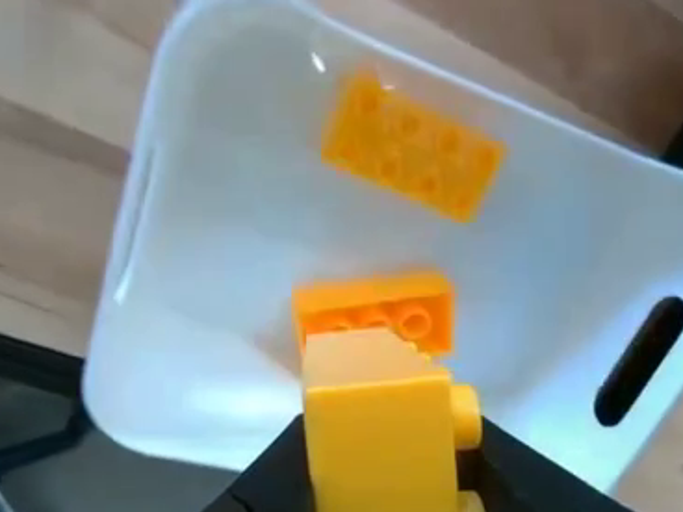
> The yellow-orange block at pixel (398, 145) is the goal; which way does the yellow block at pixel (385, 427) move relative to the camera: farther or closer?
Farther.
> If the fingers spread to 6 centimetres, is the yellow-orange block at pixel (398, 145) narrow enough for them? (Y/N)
Y.
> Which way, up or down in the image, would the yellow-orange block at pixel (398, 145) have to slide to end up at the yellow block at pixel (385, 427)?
Down.
